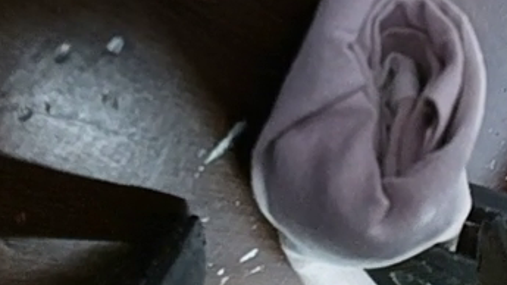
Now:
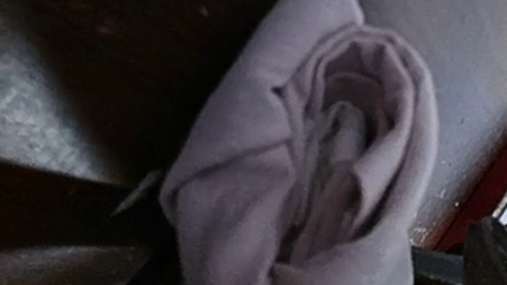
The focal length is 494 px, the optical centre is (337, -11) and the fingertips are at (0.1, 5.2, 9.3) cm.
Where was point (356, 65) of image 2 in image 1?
[402, 21]
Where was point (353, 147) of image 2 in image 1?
[412, 86]
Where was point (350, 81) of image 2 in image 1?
[399, 35]
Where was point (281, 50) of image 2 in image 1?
[346, 14]
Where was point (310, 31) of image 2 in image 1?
out of view
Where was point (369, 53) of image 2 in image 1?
[413, 9]
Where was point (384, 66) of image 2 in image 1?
[427, 18]
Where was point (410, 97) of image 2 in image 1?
[456, 37]
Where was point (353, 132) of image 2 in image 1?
[409, 75]
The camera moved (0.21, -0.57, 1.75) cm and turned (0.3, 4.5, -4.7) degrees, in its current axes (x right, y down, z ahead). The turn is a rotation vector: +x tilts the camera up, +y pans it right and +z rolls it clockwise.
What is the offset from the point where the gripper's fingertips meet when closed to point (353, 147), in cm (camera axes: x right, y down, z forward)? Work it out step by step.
In image 1: (412, 86)
Lens distortion: too large to triangulate
Depth: about 7.6 cm
Right of the camera = (x - centre x) * depth / focal length = (353 - 337) * 7.6 / 494 = 0.2 cm
Down from the camera = (y - centre y) * depth / focal length = (147 - (-11)) * 7.6 / 494 = 2.4 cm
From the fingertips = (right, down, depth) - fingertips = (0.2, 2.4, 7.6) - (0.1, 5.2, 9.3) = (0.1, -2.8, -1.7) cm
Between the fingers? no
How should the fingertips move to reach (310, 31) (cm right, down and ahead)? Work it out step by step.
In image 1: out of view, so can't triangulate
Depth: about 7.9 cm
Right of the camera = (x - centre x) * depth / focal length = (310 - 337) * 7.9 / 494 = -0.4 cm
Down from the camera = (y - centre y) * depth / focal length = (31 - (-11)) * 7.9 / 494 = 0.7 cm
From the fingertips = (right, down, depth) - fingertips = (-0.4, 0.7, 7.9) - (0.1, 5.2, 9.3) = (-0.5, -4.5, -1.4) cm
Between the fingers? no
